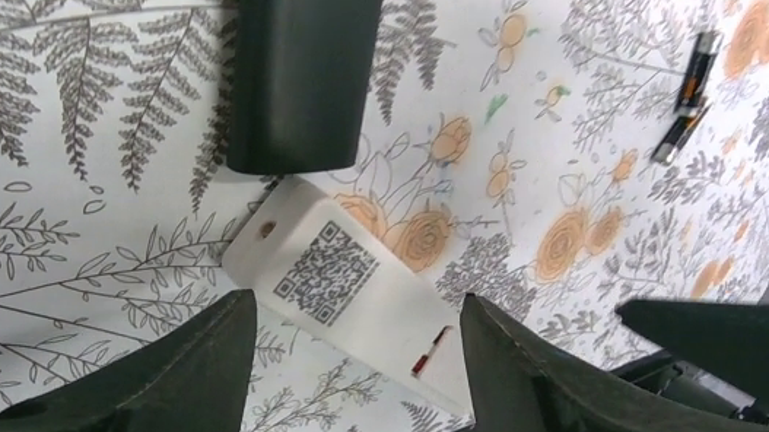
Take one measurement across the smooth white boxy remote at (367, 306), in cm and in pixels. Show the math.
Actual size ≈ 3.4 cm
Endpoints: (335, 346), (402, 264)
Apparent size = √((402 - 335)² + (346 - 264)²) = 106 px
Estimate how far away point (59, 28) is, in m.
0.12
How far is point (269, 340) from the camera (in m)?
0.19
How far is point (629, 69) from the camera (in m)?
0.26
